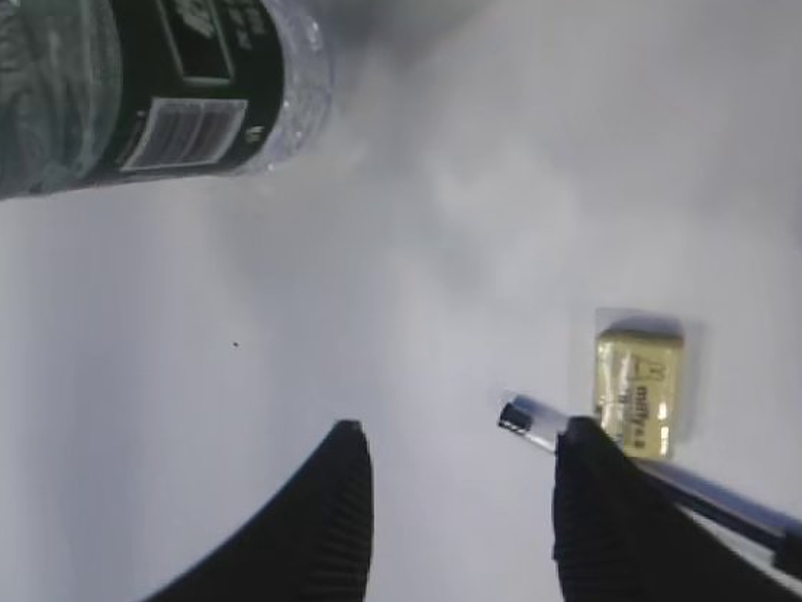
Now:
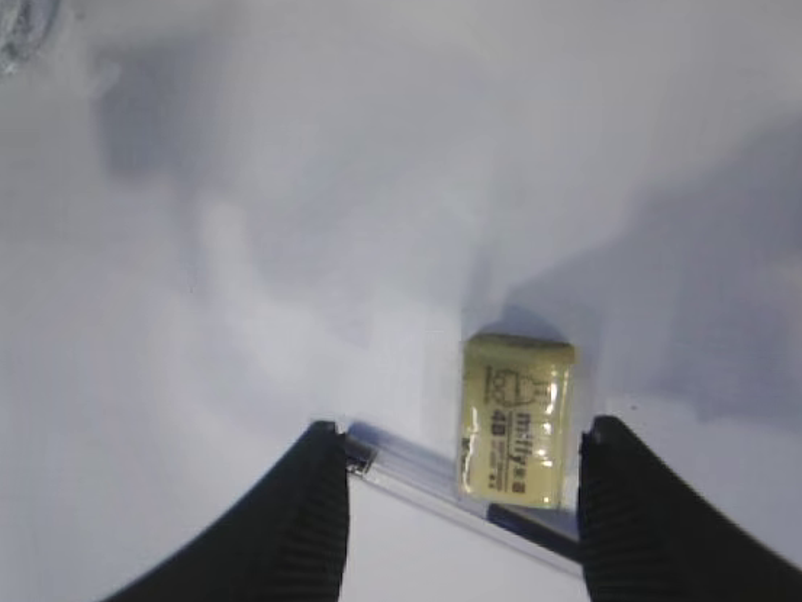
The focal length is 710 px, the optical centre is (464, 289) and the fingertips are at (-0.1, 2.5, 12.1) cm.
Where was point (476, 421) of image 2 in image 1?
[608, 393]
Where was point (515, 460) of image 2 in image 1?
[636, 422]
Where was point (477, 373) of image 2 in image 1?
[607, 357]
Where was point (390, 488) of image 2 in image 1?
[547, 445]
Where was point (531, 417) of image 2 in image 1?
[647, 389]
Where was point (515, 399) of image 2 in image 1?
[635, 376]
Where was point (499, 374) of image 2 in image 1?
[623, 358]
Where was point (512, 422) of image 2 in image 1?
[633, 393]
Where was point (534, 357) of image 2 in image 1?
[650, 345]
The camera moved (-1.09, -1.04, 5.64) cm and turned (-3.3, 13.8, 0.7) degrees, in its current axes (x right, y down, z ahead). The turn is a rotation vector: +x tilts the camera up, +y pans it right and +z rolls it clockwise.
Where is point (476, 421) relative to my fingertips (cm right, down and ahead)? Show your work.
Same point in image 1: (608, 393)
Lens distortion: small
With the camera's turn undone = (608, 393) rotated by (3.3, -13.8, -0.7) degrees = (436, 349)
Parallax in y = 349 − 421 = -72 px
Pixels from centre = 349 − 289 = 60 px
Depth = (focal length × move down − pixels from centre × move ahead) / parallax = (710 × (-1.04) − 60 × 5.64) / (-72) = (-738.4 − 338.4) / (-72) = -1076.8 / (-72) = 15.0 cm
Right of the camera = (x − centre x) × depth / focal length = (476 − 464) × 15.0 / 710 = 0.3 cm
Down from the camera = (y − centre y) × depth / focal length = (421 − 289) × 15.0 / 710 = 2.8 cm
From the fingertips = (right, down, depth) − fingertips = (0.3, 2.8, 15.0) − (-0.1, 2.5, 12.1) = (0.4, 0.3, 2.9) cm
Is that point where the fingertips would close? no
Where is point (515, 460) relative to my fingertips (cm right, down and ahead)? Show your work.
Same point in image 1: (636, 422)
Lens distortion: small
With the camera's turn undone = (636, 422) rotated by (3.3, -13.8, -0.7) degrees = (462, 376)
Parallax in y = 376 − 460 = -84 px
Pixels from centre = 376 − 289 = 87 px
Depth = (focal length × move down − pixels from centre × move ahead) / parallax = (710 × (-1.04) − 87 × 5.64) / (-84) = (-738.4 − 490.68) / (-84) = -1229.08 / (-84) = 14.6 cm
Right of the camera = (x − centre x) × depth / focal length = (515 − 464) × 14.6 / 710 = 1.0 cm
Down from the camera = (y − centre y) × depth / focal length = (460 − 289) × 14.6 / 710 = 3.5 cm
From the fingertips = (right, down, depth) − fingertips = (1.0, 3.5, 14.6) − (-0.1, 2.5, 12.1) = (1.1, 1.0, 2.5) cm
Is that point where the fingertips would close? no
